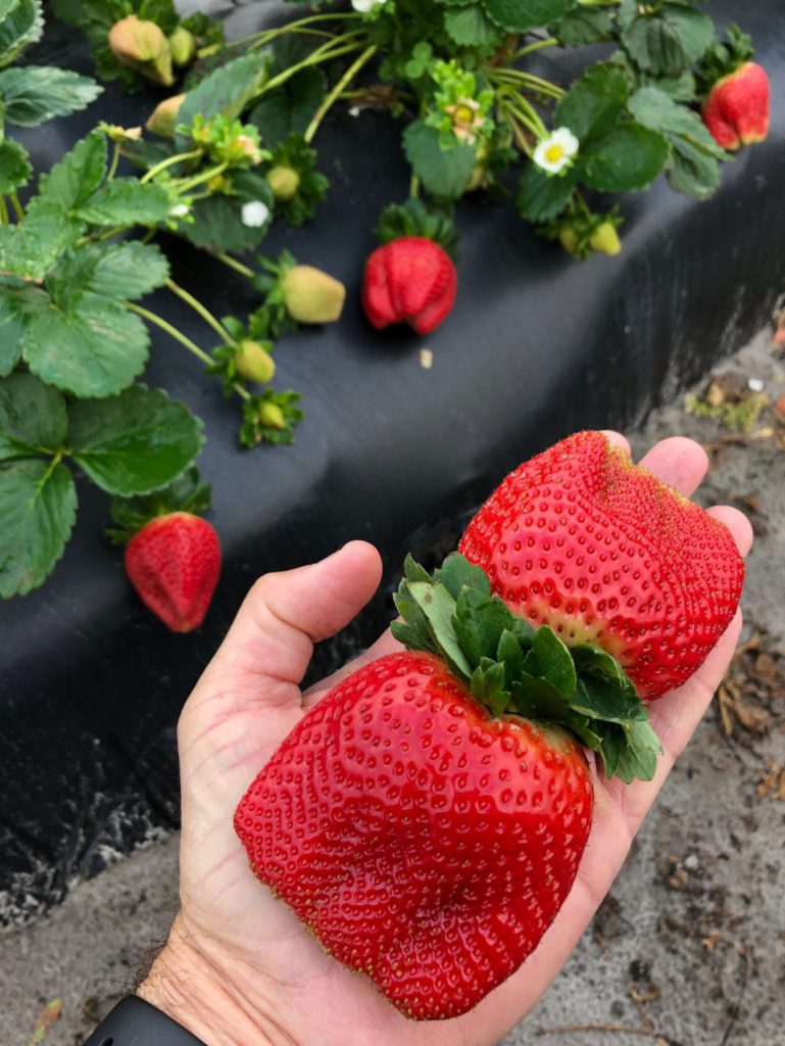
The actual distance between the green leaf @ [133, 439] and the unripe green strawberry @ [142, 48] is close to 21 cm.
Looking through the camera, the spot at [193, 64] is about 79 cm away.
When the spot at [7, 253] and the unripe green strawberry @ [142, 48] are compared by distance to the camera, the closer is the spot at [7, 253].
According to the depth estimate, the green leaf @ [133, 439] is 67 cm from the camera.
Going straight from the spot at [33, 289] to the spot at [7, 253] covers 4 cm.
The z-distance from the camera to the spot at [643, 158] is 75 cm.
